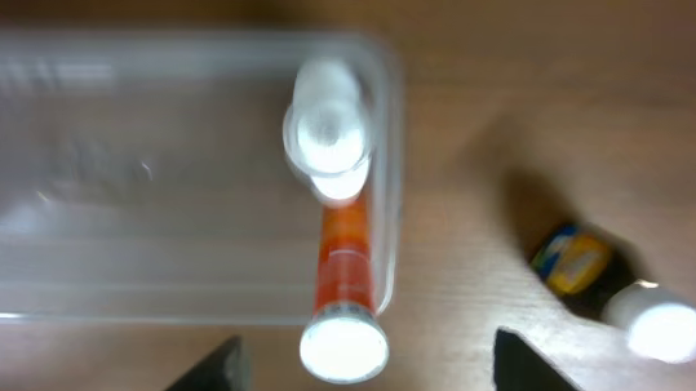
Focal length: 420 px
Who is nearer to the camera, the spot at pixel <585, 279> or the spot at pixel <562, 60>?
The spot at pixel <585, 279>.

What distance is the spot at pixel <509, 240> from the camera at? No need to be exact.
29 cm.

If I drew a straight line from the spot at pixel <509, 240> to the spot at pixel <585, 279>, how long would it be? No need to be exact.
7 cm.

I want to know how far the spot at pixel <487, 167> is from the camera. No need to be exact.
28 cm.

